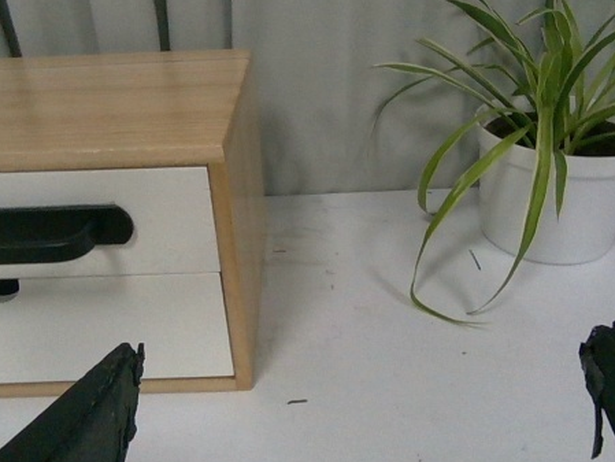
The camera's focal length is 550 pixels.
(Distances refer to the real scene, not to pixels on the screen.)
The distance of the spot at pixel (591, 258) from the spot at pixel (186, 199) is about 45.0 cm.
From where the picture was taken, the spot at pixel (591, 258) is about 58.4 cm away.
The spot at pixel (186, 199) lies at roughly 34.4 cm from the camera.
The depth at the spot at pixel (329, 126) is 67.8 cm.
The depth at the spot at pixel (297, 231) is 66.5 cm.
